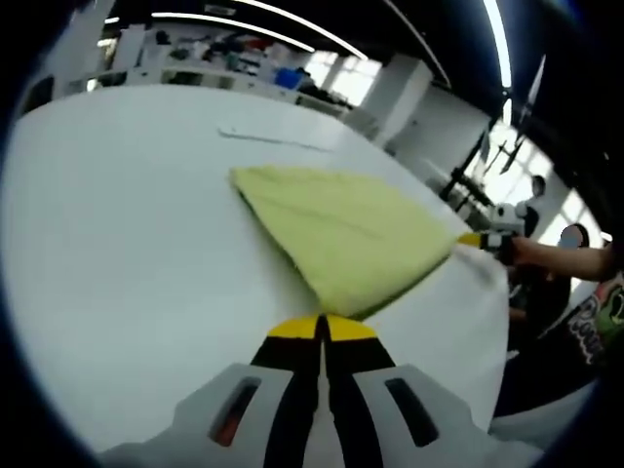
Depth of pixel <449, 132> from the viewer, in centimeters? 356.4 cm
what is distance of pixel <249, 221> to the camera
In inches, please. 7.4 in
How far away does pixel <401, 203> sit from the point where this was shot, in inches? 15.1 in
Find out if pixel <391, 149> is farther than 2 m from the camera yes
